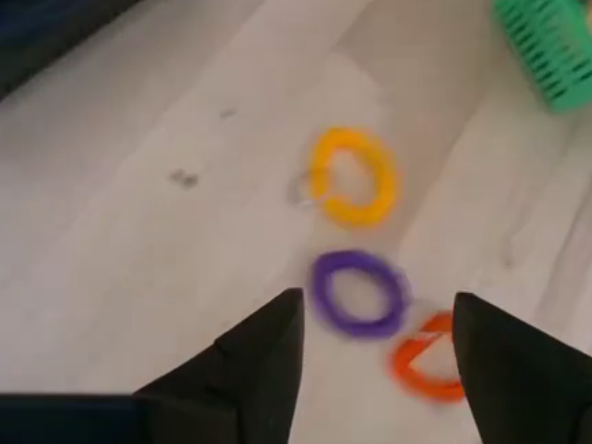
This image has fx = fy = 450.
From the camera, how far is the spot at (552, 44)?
The camera is 27.0 centimetres from the spot at (552, 44).
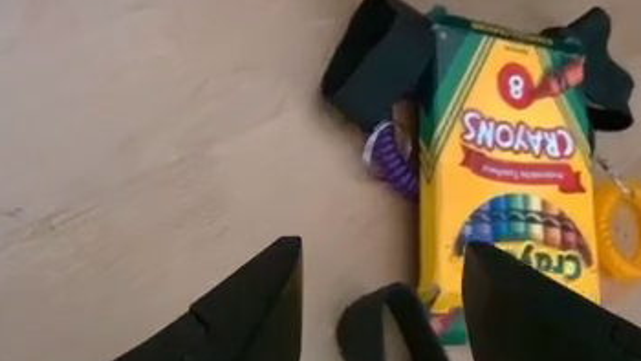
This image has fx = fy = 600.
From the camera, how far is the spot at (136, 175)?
The camera is 17.4 centimetres from the spot at (136, 175).
